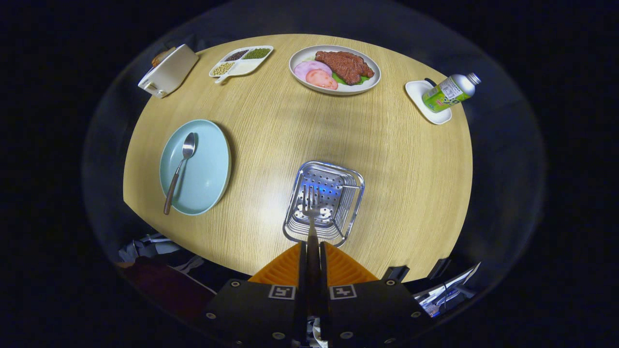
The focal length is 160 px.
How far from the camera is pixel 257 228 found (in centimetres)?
27.0

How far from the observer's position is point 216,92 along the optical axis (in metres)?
0.268

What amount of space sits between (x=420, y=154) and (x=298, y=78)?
11.74 inches

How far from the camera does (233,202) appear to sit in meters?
0.269

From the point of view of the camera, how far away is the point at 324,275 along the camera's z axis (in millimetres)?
83

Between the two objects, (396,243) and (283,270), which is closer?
(283,270)

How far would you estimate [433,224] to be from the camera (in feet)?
0.890

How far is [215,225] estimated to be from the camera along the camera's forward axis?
268 mm

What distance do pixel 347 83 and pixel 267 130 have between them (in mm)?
193

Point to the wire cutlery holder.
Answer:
(338, 212)

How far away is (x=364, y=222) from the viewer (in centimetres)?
27.0

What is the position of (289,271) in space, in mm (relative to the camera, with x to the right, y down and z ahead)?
(-16, 70, 88)

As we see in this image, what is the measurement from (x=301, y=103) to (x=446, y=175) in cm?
36.3

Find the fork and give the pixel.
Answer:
(312, 212)

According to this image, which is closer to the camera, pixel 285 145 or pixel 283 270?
pixel 283 270

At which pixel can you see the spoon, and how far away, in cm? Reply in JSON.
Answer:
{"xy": [180, 169], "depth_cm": 25.1}

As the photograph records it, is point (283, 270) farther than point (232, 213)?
No

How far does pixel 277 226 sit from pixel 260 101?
28.2 cm

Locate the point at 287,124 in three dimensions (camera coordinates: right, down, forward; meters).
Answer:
(-0.046, -0.117, 0.269)

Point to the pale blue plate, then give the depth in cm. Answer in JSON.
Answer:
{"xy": [205, 179], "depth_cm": 26.2}

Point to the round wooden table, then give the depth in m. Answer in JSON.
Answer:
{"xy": [271, 145], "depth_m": 0.269}

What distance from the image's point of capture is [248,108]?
269 mm
